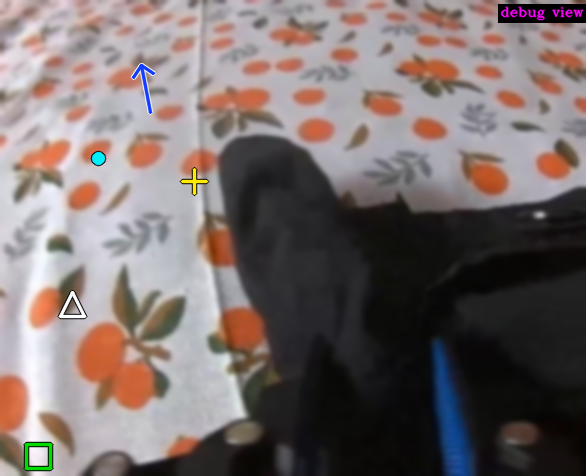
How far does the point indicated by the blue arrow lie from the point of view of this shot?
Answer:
0.332 m
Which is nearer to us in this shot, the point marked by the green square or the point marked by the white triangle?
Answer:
the point marked by the green square
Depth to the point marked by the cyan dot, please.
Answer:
0.253 m
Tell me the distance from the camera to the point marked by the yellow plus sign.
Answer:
0.231 m
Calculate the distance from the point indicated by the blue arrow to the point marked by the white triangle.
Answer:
0.225 m
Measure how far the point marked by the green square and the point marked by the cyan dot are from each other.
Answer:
0.175 m
